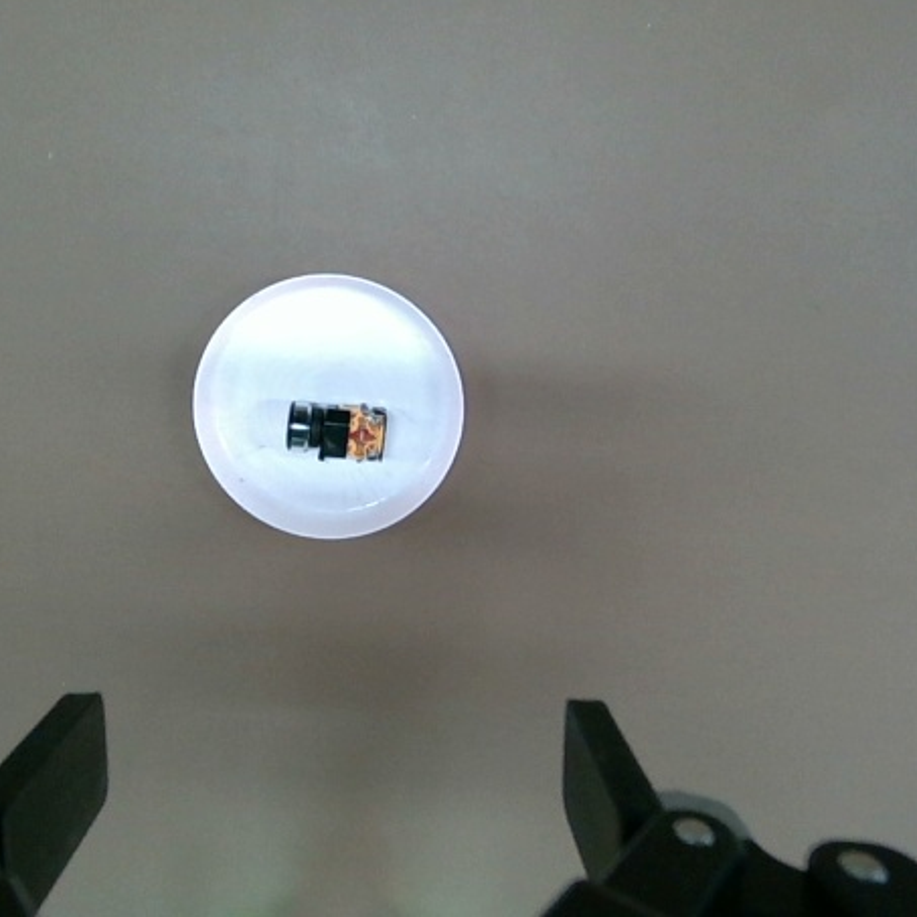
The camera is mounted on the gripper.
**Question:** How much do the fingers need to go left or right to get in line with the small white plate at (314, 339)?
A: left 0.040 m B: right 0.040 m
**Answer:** A

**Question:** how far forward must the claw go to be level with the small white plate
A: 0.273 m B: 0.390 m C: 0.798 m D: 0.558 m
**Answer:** B

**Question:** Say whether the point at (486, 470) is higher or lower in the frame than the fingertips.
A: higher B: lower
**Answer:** A

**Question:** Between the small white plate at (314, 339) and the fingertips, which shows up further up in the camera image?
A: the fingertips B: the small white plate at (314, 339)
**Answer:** B

